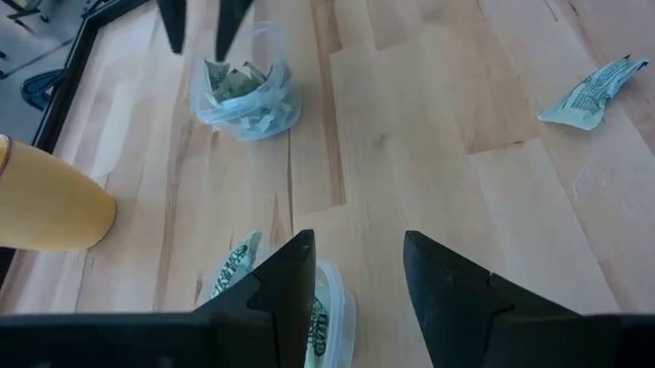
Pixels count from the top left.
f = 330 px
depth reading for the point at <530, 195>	0.194 meters
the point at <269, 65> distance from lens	0.339 meters
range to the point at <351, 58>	0.298 meters
